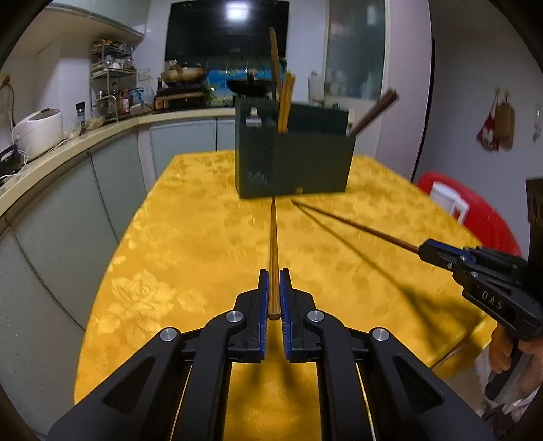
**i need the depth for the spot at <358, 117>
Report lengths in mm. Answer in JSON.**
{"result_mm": 980}

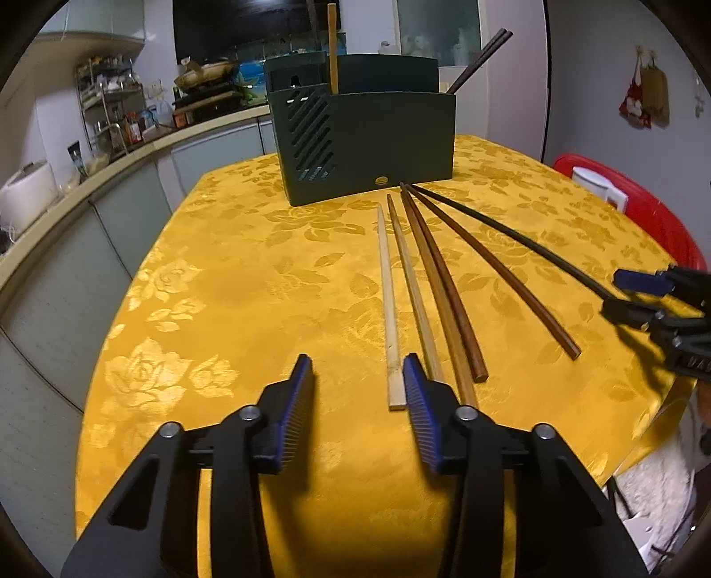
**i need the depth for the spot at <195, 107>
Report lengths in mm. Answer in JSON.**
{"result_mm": 764}

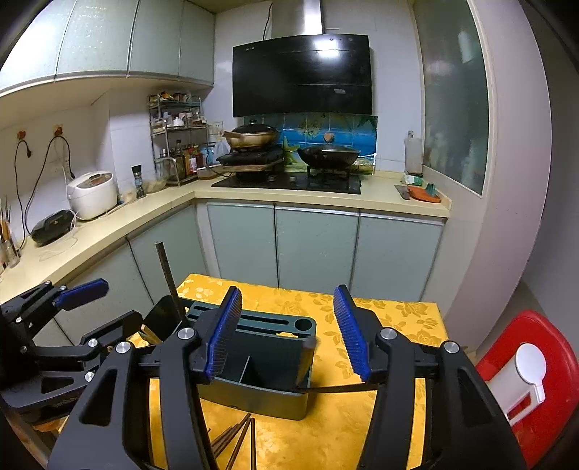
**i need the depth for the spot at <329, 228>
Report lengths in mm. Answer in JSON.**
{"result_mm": 938}

